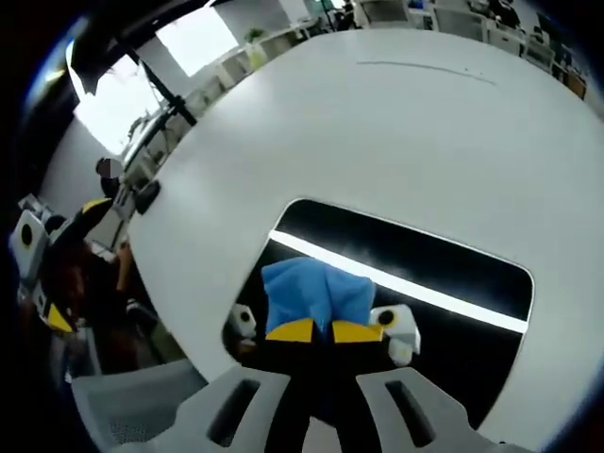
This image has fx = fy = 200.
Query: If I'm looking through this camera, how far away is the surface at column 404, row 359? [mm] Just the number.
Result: 98
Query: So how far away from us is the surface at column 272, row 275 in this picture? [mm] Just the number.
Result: 136
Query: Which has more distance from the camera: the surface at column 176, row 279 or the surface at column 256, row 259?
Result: surface at column 176, row 279
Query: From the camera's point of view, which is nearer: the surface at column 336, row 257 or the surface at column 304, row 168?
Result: surface at column 336, row 257
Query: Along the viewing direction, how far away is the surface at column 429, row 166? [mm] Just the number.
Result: 157
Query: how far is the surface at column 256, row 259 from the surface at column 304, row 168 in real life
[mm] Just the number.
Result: 107
